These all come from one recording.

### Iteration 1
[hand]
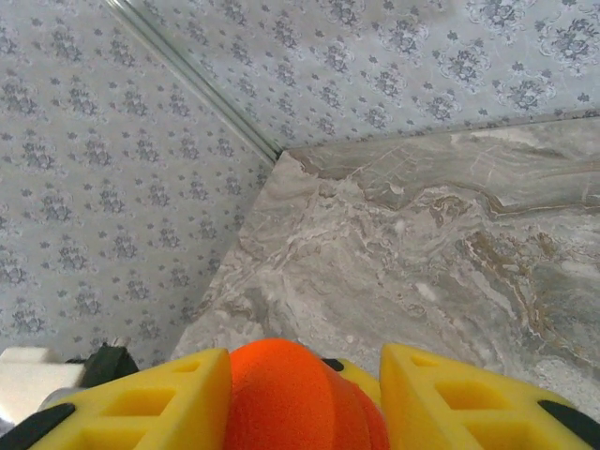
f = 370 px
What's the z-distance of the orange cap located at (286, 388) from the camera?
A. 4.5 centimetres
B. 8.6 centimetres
B
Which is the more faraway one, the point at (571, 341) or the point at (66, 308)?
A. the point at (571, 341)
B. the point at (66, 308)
B
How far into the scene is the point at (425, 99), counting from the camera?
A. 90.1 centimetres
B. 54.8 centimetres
B
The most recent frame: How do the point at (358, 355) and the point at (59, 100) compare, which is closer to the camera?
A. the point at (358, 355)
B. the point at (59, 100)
A

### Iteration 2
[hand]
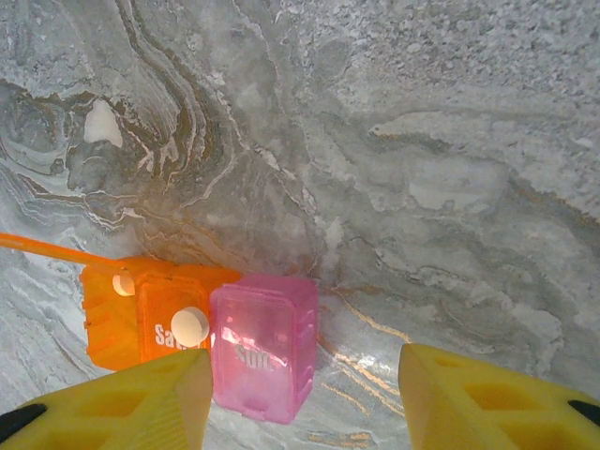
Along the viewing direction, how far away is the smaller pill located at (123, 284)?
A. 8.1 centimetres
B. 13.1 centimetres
B
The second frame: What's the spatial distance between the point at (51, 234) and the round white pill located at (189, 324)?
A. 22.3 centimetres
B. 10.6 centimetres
B
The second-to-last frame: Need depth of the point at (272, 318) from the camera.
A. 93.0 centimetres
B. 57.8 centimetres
B
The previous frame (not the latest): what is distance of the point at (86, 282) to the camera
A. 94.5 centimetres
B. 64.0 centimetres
B
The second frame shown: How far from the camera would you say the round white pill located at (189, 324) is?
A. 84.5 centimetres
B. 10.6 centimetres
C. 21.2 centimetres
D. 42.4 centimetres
B
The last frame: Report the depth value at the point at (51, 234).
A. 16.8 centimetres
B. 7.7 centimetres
A
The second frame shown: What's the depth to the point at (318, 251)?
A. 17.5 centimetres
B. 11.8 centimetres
B
